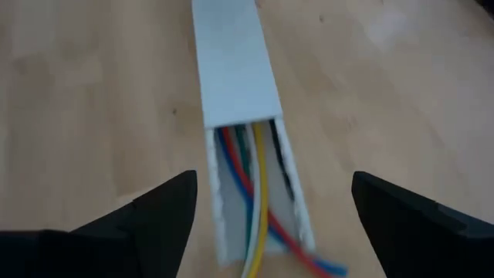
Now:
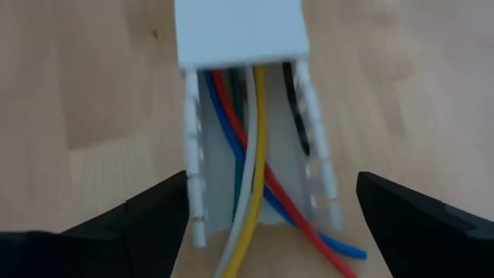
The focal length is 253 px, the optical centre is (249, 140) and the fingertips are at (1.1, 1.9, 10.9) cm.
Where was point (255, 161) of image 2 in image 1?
[261, 204]
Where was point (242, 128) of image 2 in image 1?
[249, 179]
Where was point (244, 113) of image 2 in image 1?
[249, 166]
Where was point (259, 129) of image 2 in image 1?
[261, 178]
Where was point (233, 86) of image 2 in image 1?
[238, 142]
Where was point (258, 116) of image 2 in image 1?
[260, 166]
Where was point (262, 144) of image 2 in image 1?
[264, 191]
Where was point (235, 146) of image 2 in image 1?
[244, 193]
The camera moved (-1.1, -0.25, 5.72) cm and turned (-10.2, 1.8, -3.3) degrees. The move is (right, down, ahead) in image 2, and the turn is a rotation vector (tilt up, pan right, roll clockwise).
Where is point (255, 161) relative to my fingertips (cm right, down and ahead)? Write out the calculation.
Same point in image 1: (261, 204)
Lens distortion: small
Without the rotation = (261, 204) rotated by (10.2, -1.8, 3.3) degrees = (250, 158)
Parallax in x = 250 − 255 = -5 px, too small to triangulate
Estimated depth ≈ 12.3 cm
Right of the camera = (x − centre x) × depth / focal length = (255 − 249) × 12.3 / 253 = 0.3 cm
Down from the camera = (y − centre y) × depth / focal length = (161 − 140) × 12.3 / 253 = 1.0 cm
Offset = (right, down, depth) − fingertips = (0.3, 1.0, 12.3) − (1.1, 1.9, 10.9) = (-0.8, -0.9, 1.4) cm
Between the fingers? no
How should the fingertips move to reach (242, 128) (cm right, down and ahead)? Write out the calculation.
Same point in image 1: (249, 179)
Lens distortion: small
Without the rotation = (249, 179) rotated by (10.2, -1.8, 3.3) degrees = (240, 133)
Parallax in y = 133 − 128 = 5 px, too small to triangulate
Estimated depth ≈ 12.9 cm
Right of the camera = (x − centre x) × depth / focal length = (242 − 249) × 12.9 / 253 = -0.4 cm
Down from the camera = (y − centre y) × depth / focal length = (128 − 140) × 12.9 / 253 = -0.6 cm
Offset = (right, down, depth) − fingertips = (-0.4, -0.6, 12.9) − (1.1, 1.9, 10.9) = (-1.5, -2.5, 2.0) cm
Between the fingers? no
